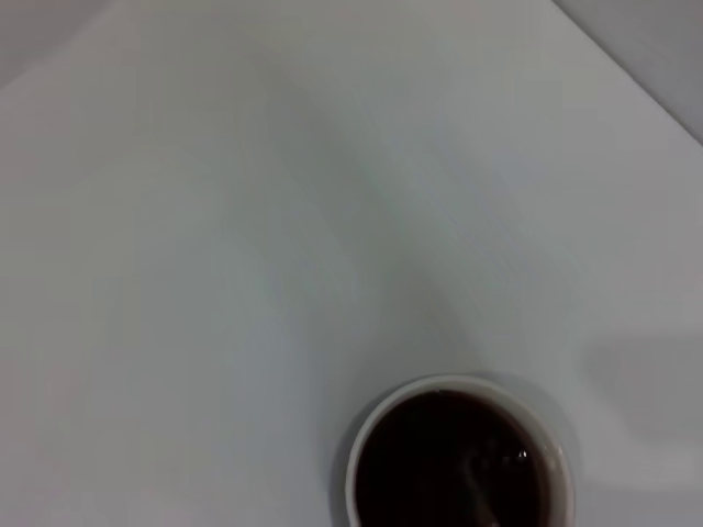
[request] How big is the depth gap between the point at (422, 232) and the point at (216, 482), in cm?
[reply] About 4.6 centimetres
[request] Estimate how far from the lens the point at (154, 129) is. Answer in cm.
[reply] About 36.3 centimetres
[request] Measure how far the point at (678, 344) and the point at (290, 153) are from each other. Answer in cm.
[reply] About 22.1 centimetres
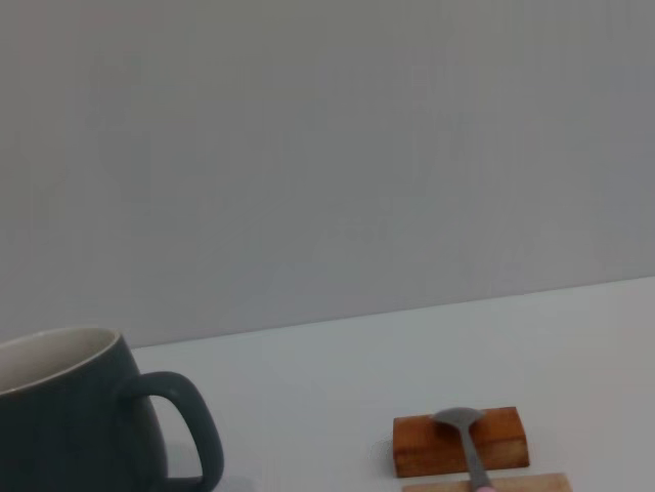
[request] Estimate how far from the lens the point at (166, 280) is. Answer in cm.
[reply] About 52.3 centimetres
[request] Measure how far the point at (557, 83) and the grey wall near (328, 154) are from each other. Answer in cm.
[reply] About 17.6 centimetres
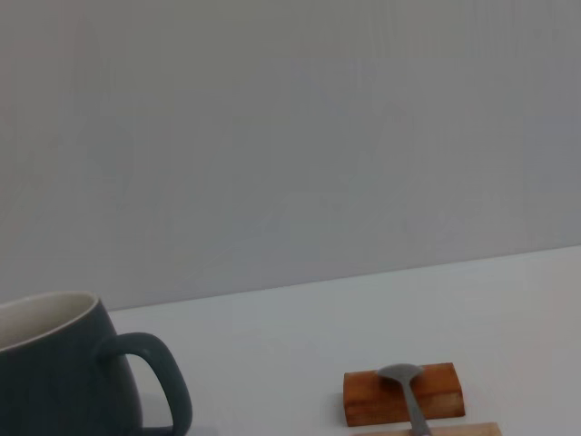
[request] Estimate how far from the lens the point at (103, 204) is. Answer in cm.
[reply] About 50.8 centimetres
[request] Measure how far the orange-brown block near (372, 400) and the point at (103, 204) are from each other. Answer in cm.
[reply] About 33.1 centimetres
